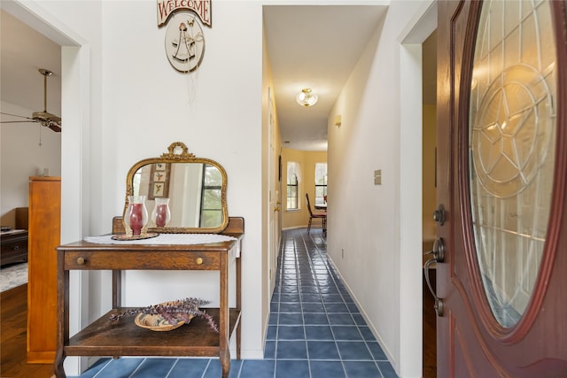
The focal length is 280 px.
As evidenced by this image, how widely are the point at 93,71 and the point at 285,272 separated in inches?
123

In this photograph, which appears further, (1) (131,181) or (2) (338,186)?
(2) (338,186)

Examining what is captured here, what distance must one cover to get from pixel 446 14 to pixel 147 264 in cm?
165

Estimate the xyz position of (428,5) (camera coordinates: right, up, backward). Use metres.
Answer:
(0.73, 0.93, -1.41)

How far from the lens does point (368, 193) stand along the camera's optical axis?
243 centimetres

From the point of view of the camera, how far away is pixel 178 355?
1.35m

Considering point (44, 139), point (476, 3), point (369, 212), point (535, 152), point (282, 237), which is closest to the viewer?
point (535, 152)

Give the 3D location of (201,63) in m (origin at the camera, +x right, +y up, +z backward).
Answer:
(-0.56, 0.86, -1.91)

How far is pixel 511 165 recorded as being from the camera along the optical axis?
0.70 meters

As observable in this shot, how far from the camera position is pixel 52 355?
183 centimetres

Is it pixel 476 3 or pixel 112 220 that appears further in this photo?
pixel 112 220

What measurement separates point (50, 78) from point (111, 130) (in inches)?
96.9

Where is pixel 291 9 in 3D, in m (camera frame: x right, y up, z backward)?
(0.06, 1.28, -1.98)

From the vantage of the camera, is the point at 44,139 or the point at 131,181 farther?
the point at 44,139

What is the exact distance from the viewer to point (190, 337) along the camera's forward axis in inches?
57.2

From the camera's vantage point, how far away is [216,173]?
190cm

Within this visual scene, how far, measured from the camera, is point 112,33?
6.29 feet

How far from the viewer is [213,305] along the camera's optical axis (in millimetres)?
1912

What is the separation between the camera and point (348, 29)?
2.24m

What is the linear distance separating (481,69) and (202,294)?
1.91 meters

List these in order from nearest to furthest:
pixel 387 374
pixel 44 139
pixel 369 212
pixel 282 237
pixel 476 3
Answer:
pixel 476 3 < pixel 387 374 < pixel 369 212 < pixel 44 139 < pixel 282 237

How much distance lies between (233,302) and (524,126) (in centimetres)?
183

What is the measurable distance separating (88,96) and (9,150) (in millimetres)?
4141
